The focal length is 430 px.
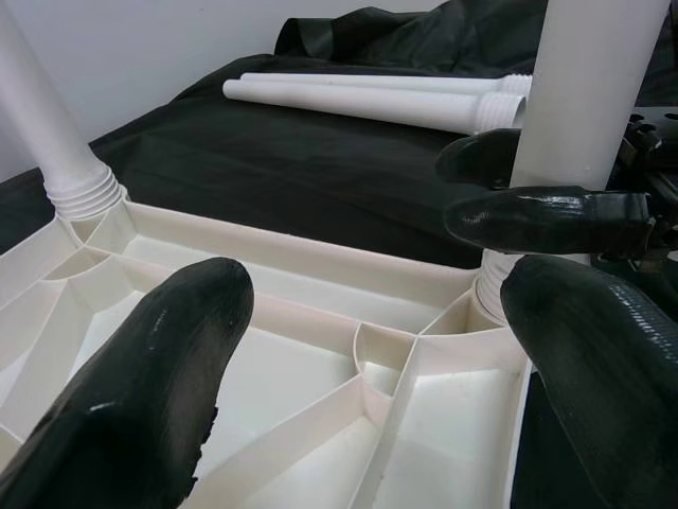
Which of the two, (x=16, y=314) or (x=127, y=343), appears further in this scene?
(x=16, y=314)

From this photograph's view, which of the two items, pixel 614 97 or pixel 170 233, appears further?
pixel 170 233

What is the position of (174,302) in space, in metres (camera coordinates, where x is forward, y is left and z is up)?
(0.072, 0.028, -0.008)

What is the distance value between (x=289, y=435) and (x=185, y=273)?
142 mm

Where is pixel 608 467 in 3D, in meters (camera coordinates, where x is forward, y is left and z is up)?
(0.066, -0.042, -0.033)

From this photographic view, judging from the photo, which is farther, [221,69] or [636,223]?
[221,69]

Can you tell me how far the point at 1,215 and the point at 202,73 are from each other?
0.407 m

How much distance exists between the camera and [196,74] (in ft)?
2.285

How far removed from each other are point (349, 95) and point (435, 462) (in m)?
0.423

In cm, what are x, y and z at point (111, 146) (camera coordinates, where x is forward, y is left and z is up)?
(54.3, 29.1, 13.4)

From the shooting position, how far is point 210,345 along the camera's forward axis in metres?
0.077

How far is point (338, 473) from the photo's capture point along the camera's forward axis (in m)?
0.199

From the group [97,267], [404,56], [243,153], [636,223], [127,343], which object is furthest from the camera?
[404,56]

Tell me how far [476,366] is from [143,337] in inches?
7.71

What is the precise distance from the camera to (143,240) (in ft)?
1.211

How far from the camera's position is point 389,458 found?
0.650 feet

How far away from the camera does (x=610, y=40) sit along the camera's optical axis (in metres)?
0.150

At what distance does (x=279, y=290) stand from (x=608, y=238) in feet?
0.668

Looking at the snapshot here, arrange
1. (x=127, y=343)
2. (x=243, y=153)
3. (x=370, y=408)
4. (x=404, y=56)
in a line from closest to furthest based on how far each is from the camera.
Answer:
(x=127, y=343) → (x=370, y=408) → (x=243, y=153) → (x=404, y=56)

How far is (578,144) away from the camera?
0.551 feet

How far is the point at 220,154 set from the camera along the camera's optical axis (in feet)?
1.666

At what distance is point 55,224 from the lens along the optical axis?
34.1cm

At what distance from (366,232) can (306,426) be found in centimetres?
17.5
